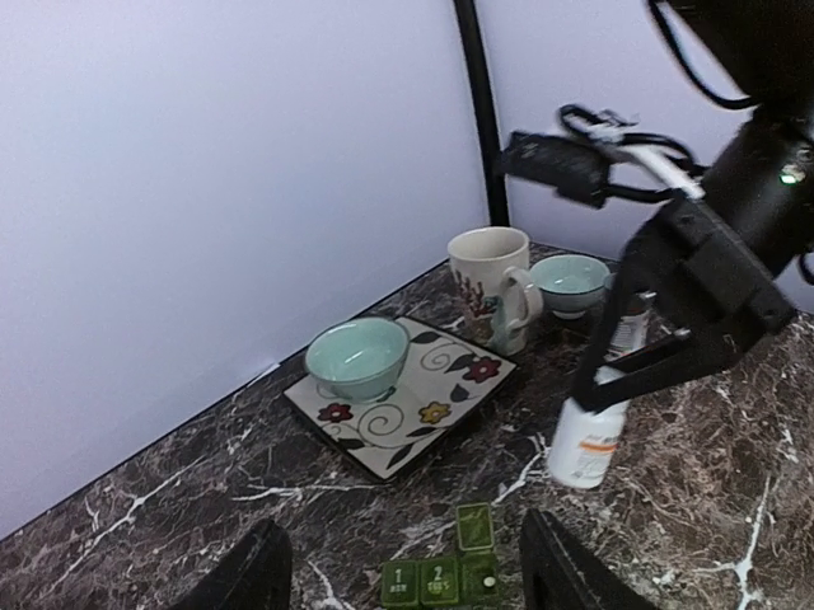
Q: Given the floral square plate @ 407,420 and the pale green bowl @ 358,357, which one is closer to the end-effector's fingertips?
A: the floral square plate
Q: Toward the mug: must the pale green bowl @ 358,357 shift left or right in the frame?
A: right
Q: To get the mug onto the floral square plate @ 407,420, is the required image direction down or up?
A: down
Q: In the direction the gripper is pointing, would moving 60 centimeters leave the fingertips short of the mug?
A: nope
